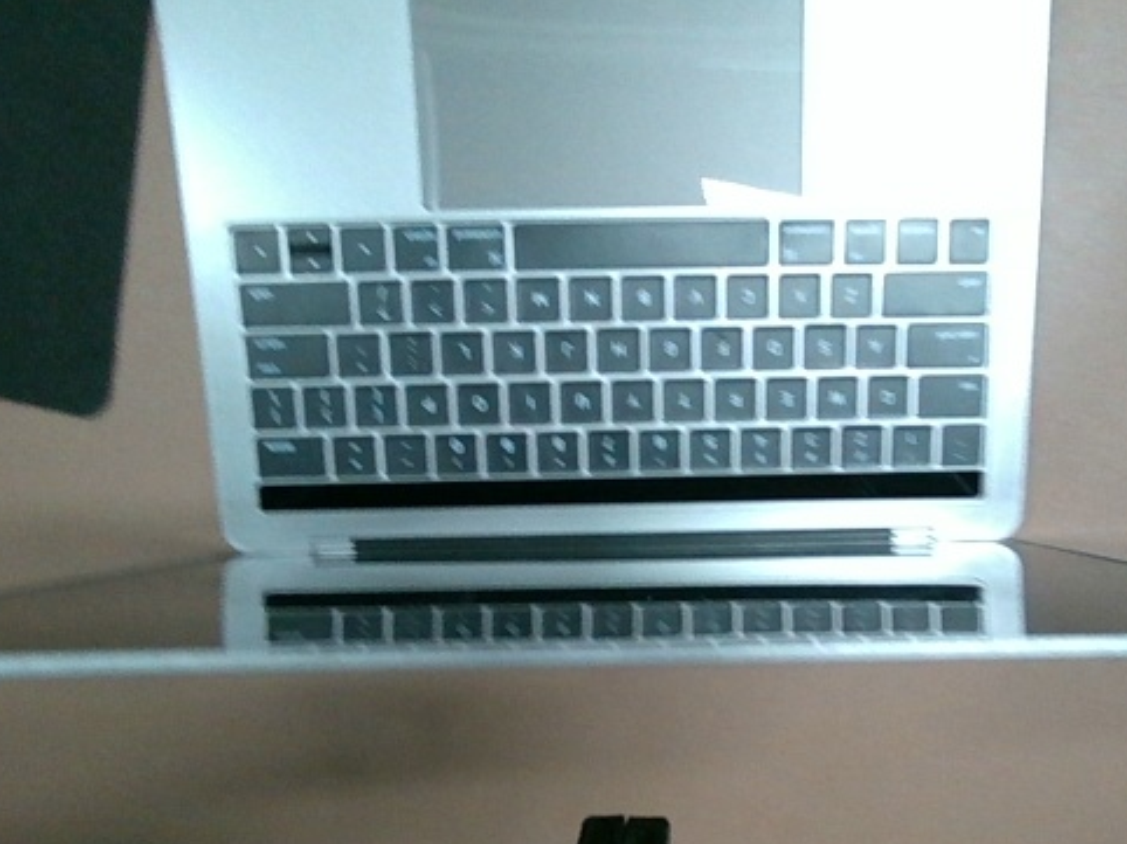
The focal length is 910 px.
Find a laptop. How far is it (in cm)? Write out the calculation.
Pixel: (595, 260)
Edge pixels: (192, 271), (1034, 271)
Apparent size = 1034 − 192 = 842 px
True size ≈ 30.4 cm
Distance = focal length × true size / apparent size = 910 × 30.4 / 842 = 32.9 cm
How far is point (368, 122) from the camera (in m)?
0.313
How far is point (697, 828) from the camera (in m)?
0.373
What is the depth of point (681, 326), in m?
0.329
